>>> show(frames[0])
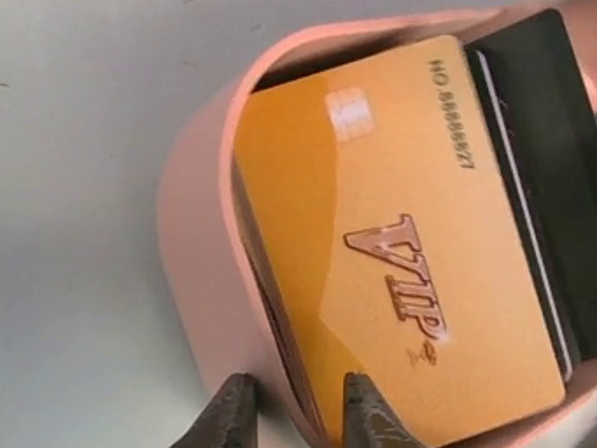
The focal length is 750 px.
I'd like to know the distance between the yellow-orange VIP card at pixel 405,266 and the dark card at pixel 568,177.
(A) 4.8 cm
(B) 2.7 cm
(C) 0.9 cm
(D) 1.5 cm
(A) 4.8 cm
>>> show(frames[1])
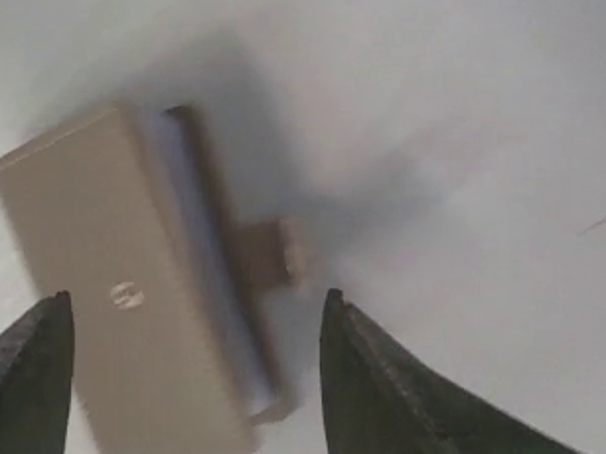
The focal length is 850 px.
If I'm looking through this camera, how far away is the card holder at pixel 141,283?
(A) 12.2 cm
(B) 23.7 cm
(B) 23.7 cm
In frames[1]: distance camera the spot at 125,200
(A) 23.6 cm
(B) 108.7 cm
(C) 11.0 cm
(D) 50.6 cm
(A) 23.6 cm
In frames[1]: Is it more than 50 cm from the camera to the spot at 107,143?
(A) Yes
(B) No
(B) No
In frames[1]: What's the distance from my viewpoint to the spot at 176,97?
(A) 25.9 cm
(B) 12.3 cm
(A) 25.9 cm
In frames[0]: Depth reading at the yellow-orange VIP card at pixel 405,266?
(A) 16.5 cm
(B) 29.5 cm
(A) 16.5 cm
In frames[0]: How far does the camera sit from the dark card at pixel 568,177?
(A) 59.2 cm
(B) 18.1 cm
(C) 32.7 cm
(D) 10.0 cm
(B) 18.1 cm
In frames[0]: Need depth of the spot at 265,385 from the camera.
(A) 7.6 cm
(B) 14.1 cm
(B) 14.1 cm
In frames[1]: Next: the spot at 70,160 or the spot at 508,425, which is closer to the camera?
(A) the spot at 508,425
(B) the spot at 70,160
(A) the spot at 508,425
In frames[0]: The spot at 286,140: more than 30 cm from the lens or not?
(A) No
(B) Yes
(A) No
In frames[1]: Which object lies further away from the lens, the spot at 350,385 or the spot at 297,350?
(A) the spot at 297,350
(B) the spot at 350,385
(A) the spot at 297,350
